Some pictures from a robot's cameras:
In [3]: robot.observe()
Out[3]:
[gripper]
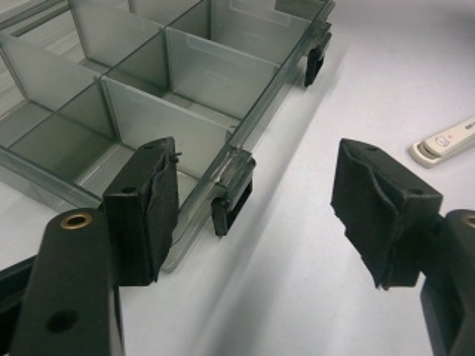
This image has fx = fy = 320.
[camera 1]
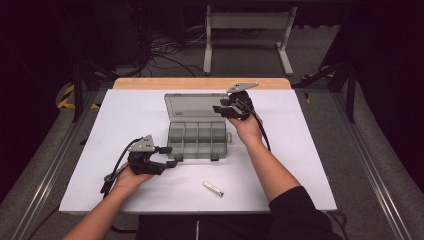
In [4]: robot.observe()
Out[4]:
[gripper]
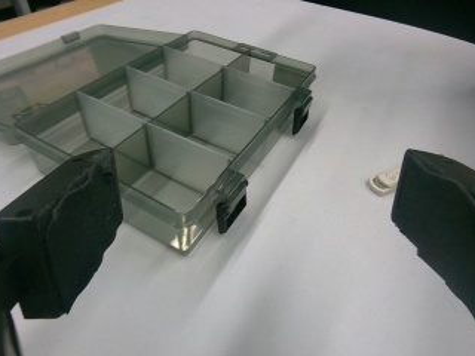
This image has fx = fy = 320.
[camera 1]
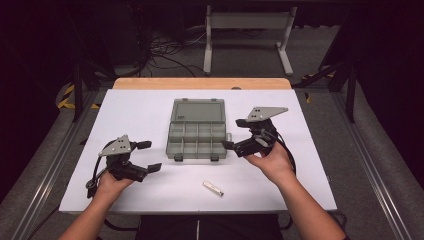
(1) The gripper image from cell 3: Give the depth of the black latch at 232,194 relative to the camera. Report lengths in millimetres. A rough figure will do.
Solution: The z-distance from the camera to the black latch at 232,194 is 120 millimeters.
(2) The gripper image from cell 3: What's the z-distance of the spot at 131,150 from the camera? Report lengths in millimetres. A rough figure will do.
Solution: Relative to the camera, the spot at 131,150 sits at a depth of 164 millimeters.
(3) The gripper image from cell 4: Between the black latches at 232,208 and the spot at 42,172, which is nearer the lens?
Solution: Looking at the spot at 42,172 and the black latches at 232,208, the camera sits closer to the black latches at 232,208.
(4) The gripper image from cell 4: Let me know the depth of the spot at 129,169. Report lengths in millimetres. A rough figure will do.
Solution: Looking through the camera, the spot at 129,169 is about 213 millimeters away.
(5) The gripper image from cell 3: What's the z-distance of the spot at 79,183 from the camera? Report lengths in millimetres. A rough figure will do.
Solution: The depth of the spot at 79,183 is 150 millimeters.
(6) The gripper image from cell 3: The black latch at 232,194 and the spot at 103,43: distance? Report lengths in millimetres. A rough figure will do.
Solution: The distance separating the black latch at 232,194 and the spot at 103,43 is roughly 136 millimeters.
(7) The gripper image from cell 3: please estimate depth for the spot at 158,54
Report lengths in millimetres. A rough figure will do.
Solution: Along the camera's viewing axis, the spot at 158,54 is 167 millimeters out.
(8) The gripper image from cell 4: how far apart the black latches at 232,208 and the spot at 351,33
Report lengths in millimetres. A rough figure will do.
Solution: The distance from the black latches at 232,208 to the spot at 351,33 is 412 millimeters.
